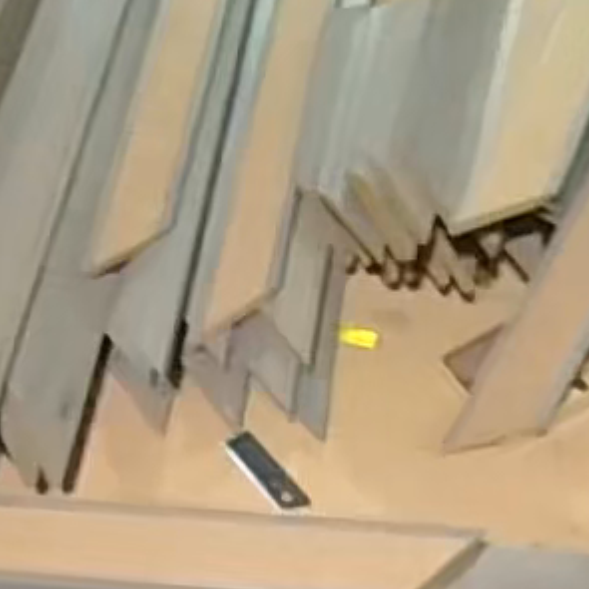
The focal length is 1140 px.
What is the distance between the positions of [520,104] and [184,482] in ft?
0.936

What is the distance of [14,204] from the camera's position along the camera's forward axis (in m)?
0.660

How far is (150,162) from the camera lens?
27.57 inches

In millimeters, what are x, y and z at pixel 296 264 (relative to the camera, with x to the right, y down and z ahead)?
(1, -18, 672)

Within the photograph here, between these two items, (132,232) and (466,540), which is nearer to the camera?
(466,540)

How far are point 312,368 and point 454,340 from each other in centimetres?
8.4

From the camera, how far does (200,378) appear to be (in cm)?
64.6

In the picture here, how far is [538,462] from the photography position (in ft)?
2.044

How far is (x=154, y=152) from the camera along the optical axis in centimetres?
70.5

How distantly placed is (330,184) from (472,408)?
0.499ft

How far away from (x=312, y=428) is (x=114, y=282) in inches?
5.61

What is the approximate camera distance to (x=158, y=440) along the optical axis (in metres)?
0.636

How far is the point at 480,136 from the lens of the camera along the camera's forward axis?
2.117 ft

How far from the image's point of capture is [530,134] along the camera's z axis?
2.098ft

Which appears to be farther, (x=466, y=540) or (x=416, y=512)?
(x=416, y=512)

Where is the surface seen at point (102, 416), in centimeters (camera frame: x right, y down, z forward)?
(-10.9, 6.9, 64.1)

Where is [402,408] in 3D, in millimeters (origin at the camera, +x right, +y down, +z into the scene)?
(61, 64, 644)

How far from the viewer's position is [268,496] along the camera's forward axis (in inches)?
24.34

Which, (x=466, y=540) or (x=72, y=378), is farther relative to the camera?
(x=72, y=378)

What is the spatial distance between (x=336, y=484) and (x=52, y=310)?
187 millimetres

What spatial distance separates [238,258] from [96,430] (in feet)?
0.426
